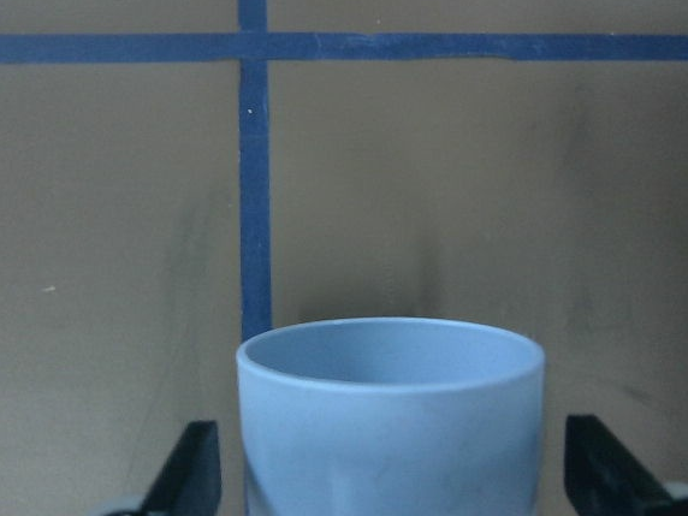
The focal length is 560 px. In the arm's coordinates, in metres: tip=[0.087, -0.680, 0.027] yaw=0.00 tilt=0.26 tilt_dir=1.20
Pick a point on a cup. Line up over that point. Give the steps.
Cup: pixel (374, 416)
Where the gripper would land: (388, 430)
Offset right in the picture ≈ -0.011 m
Offset up in the picture ≈ 0.014 m
Picture right, in the arm's axes = (cos(yaw), sin(yaw)) = (cos(0.00), sin(0.00)) = (1.000, 0.000)
Picture up, in the arm's axes = (-sin(yaw), cos(yaw)) = (0.000, 1.000)
Move = offset right × picture right + offset up × picture up = -0.011 × (1.000, 0.000) + 0.014 × (0.000, 1.000) = (-0.011, 0.014) m
Goal = tip + move = (0.087, -0.680) + (-0.011, 0.014) = (0.076, -0.666) m
Length of the move = √((-0.011)² + 0.014²) = 0.018 m
Already lined up (within 0.02 m)? 0.018 < 0.02, so yes
